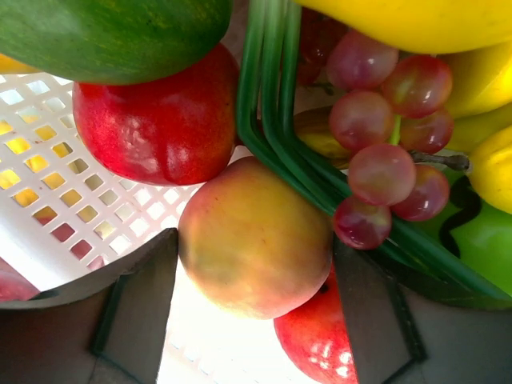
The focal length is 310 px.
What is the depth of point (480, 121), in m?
0.10
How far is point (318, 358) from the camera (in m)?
0.14
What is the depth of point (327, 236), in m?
0.14
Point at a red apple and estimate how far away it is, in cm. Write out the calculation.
Location: (164, 131)
Endpoints: (86, 146), (235, 106)
Apparent span = sqrt((235 - 86)^2 + (146 - 106)^2) = 154 px
Actual span ≈ 6.4 cm
Depth = focal length * actual span / apparent span = 310 * 6.4 / 154 = 12.9 cm
